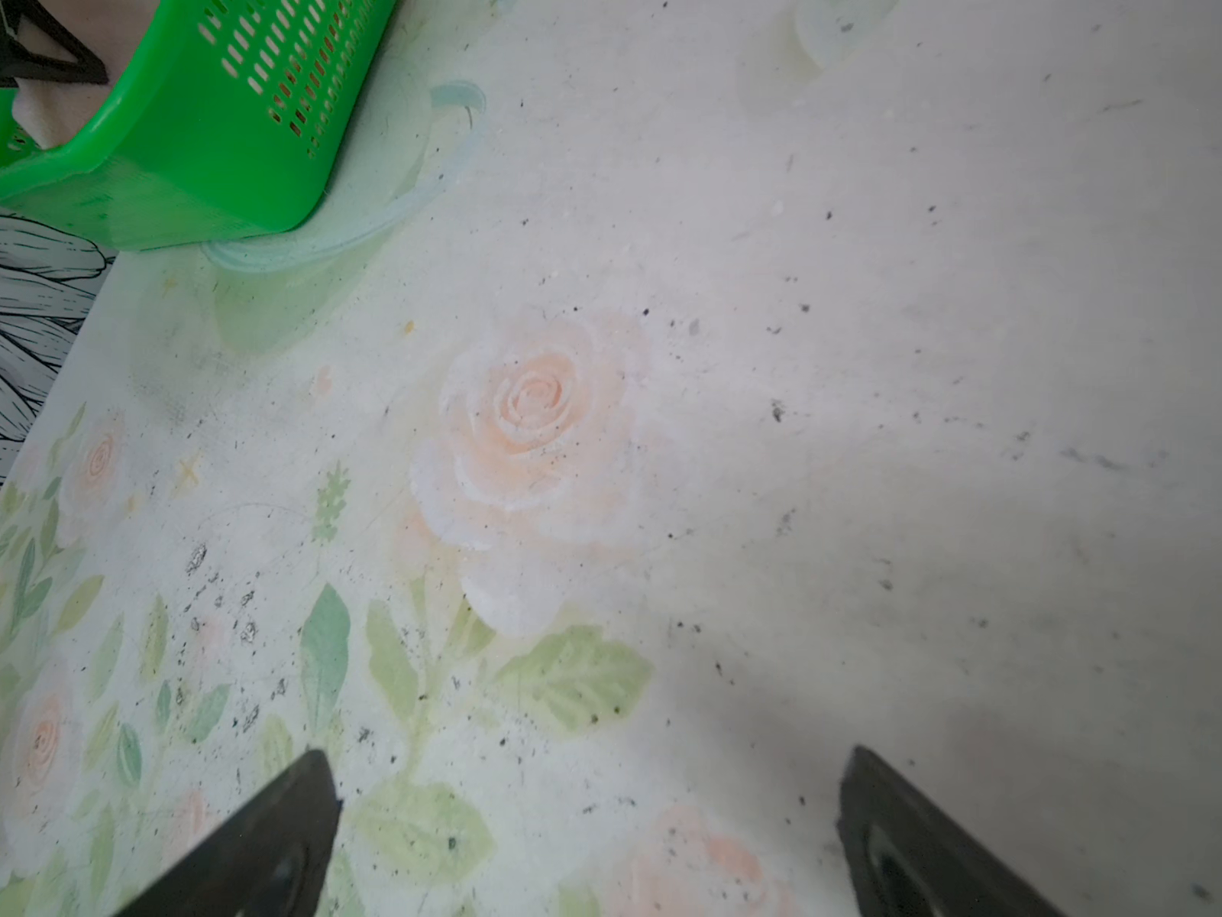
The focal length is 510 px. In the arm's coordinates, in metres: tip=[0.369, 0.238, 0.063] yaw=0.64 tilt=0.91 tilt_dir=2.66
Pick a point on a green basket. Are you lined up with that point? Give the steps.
Green basket: pixel (200, 157)
Spot straight below the gripper: (674, 744)
Offset right in the image ≈ -0.207 m
Offset up in the image ≈ 0.244 m
Image right, in the arm's axes = (cos(yaw), sin(yaw)) = (cos(0.64), sin(0.64)) = (0.802, 0.597)
Image up, in the arm's axes = (-sin(yaw), cos(yaw)) = (-0.597, 0.802)
Move = offset right * image right + offset up * image up = -0.207 * (0.802, 0.597) + 0.244 * (-0.597, 0.802) = (-0.312, 0.072) m
Target = tip + move = (0.369, 0.238) + (-0.312, 0.072) = (0.057, 0.310) m
Distance to move = sqrt((-0.312)^2 + 0.072^2) = 0.320 m
Lined up (within 0.02 m)? 0.320 >= 0.02, so no
